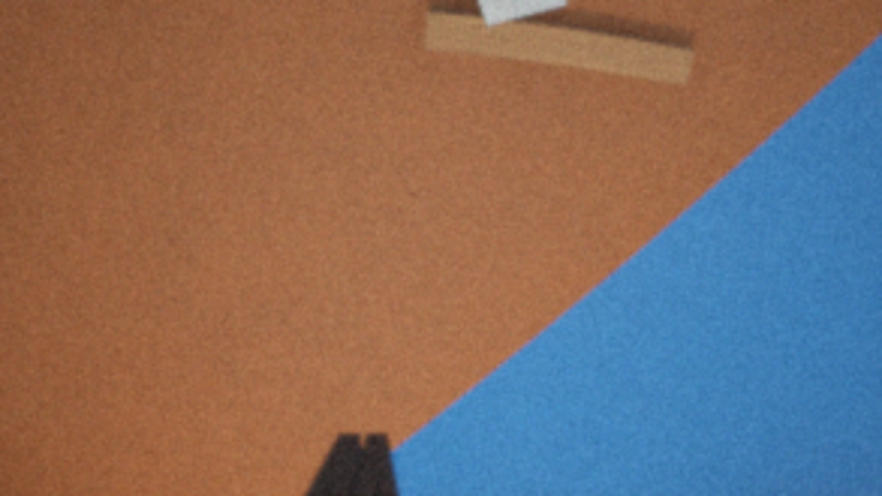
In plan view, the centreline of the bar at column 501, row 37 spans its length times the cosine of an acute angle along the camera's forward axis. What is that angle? 90°
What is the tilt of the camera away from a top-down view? 35°
